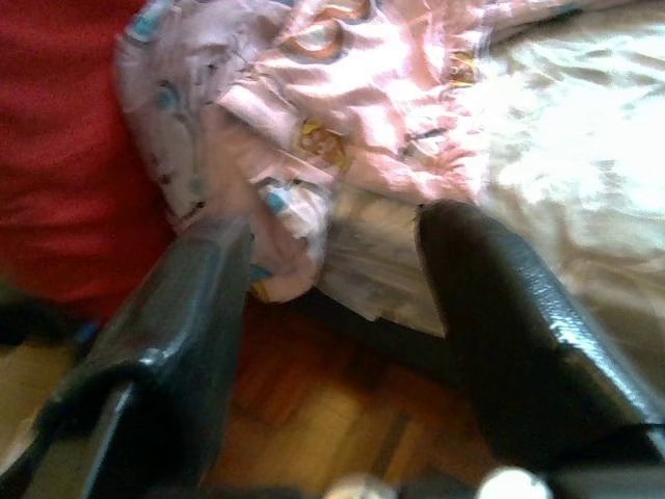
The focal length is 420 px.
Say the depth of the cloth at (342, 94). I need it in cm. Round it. 47
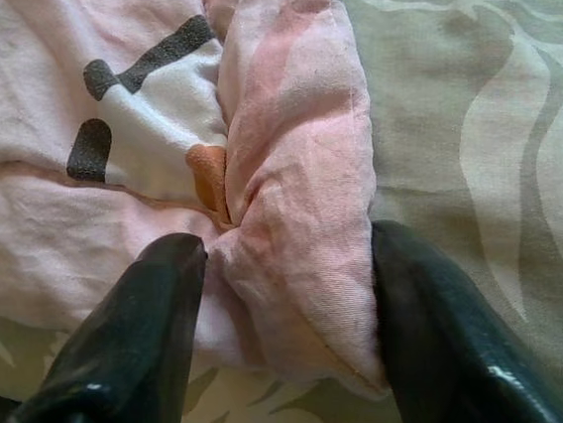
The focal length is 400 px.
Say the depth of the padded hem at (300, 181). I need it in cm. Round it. 9
